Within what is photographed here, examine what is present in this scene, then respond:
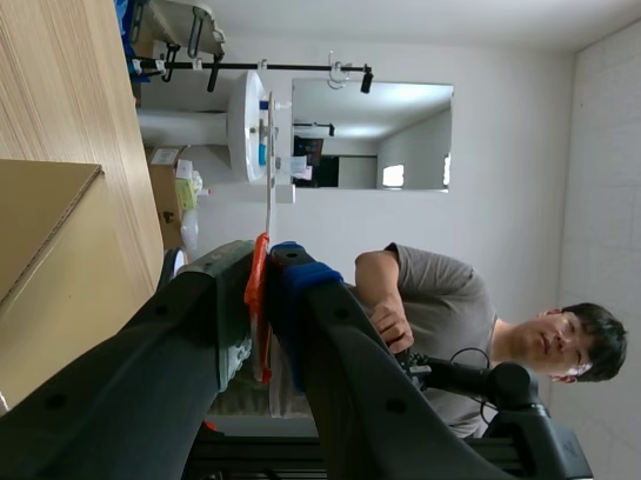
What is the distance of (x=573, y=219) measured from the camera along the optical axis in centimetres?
241.0

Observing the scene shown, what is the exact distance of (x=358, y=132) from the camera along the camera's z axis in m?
2.60

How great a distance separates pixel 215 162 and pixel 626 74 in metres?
1.93

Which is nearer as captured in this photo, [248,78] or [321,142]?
[248,78]

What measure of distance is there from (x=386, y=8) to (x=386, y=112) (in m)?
0.66

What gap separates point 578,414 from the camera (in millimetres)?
2368

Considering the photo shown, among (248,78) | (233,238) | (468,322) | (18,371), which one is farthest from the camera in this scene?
(233,238)

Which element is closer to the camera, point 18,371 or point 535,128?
point 18,371

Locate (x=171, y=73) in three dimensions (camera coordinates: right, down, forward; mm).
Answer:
(-710, -791, 2162)

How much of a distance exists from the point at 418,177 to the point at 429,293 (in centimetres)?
166.9

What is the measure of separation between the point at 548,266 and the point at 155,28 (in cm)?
229.9

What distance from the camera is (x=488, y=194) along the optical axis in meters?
2.46

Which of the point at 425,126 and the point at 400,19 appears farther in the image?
the point at 425,126

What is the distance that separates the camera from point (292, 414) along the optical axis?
1.08 meters

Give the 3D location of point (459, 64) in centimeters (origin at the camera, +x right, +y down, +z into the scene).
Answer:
(71.3, -90.6, 237.9)

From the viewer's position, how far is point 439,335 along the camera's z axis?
104.8cm

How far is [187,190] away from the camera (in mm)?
2075

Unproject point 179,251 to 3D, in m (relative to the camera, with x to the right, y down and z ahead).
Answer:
(-0.223, 0.018, 0.723)

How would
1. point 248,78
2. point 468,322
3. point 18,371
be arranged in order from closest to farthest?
point 18,371, point 468,322, point 248,78

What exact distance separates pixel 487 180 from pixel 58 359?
8.276ft

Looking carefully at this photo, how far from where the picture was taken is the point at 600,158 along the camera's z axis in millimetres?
2217

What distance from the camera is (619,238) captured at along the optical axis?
2098 mm

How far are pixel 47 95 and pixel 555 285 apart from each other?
8.800ft
